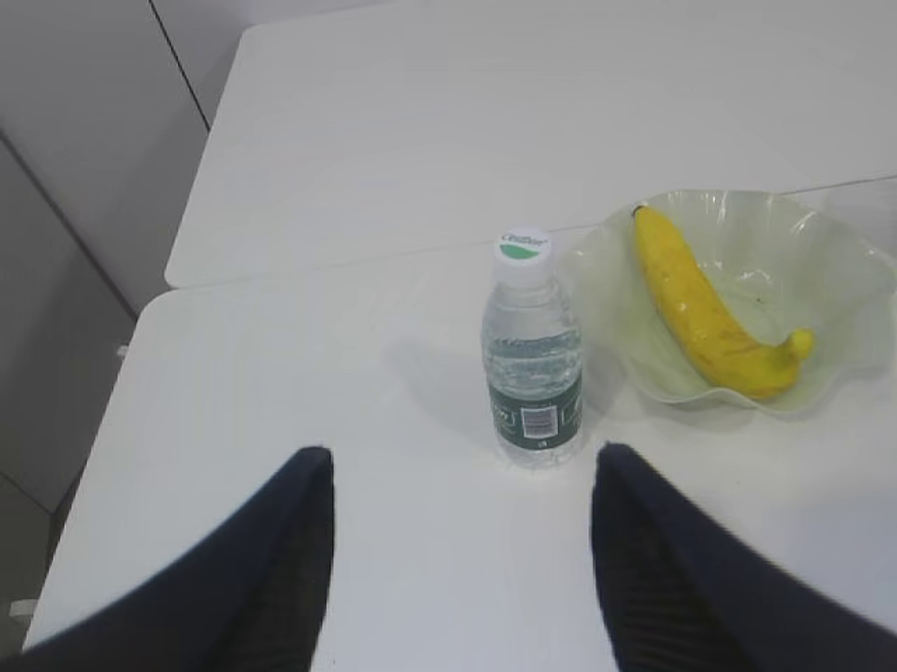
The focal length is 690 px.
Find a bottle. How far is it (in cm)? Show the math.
Location: (533, 357)
Edges: (483, 345), (580, 338)
Apparent size = √((580 − 483)² + (345 − 338)²) = 97 px
Actual size ≈ 5.6 cm
Depth = focal length × actual size ÷ apparent size = 690 × 5.6 ÷ 97 = 39.8 cm
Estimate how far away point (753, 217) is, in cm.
53.4
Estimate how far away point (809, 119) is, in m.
0.666
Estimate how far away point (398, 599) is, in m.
0.411
